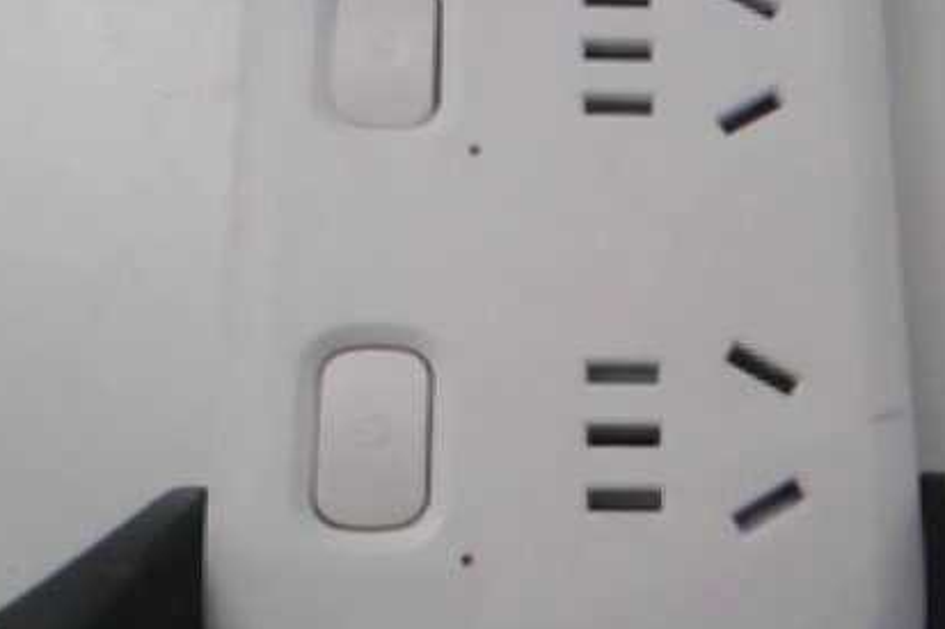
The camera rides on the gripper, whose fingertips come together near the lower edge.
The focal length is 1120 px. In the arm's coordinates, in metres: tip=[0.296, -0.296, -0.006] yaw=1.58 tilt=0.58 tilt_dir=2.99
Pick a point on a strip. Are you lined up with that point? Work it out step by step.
Strip: pixel (557, 268)
Going straight down, the gripper lands at: (567, 608)
Offset right in the picture ≈ -0.004 m
Offset up in the picture ≈ 0.032 m
Picture right, in the arm's axes = (cos(yaw), sin(yaw)) = (cos(1.58), sin(1.58)) = (-0.009, 1.000)
Picture up, in the arm's axes = (-sin(yaw), cos(yaw)) = (-1.000, -0.009)
Move = offset right × picture right + offset up × picture up = -0.004 × (-0.009, 1.000) + 0.032 × (-1.000, -0.009) = (-0.032, -0.004) m
New position = tip + move = (0.296, -0.296) + (-0.032, -0.004) = (0.264, -0.300) m
Length of the move = √((-0.032)² + (-0.004)²) = 0.032 m
Lined up (within 0.02 m)? 0.032 ≥ 0.02, so no
